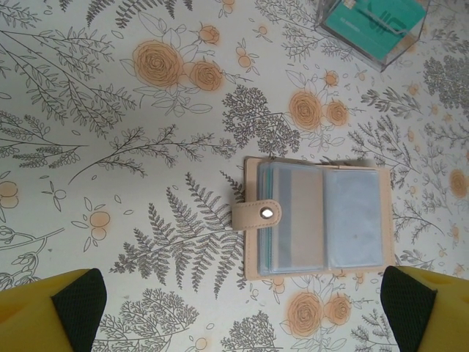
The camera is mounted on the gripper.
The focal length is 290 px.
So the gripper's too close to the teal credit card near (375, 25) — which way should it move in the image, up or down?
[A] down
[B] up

A

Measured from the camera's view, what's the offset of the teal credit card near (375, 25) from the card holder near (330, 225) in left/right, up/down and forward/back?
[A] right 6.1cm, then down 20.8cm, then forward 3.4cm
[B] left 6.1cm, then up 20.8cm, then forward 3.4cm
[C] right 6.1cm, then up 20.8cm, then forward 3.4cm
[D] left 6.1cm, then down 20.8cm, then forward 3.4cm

C

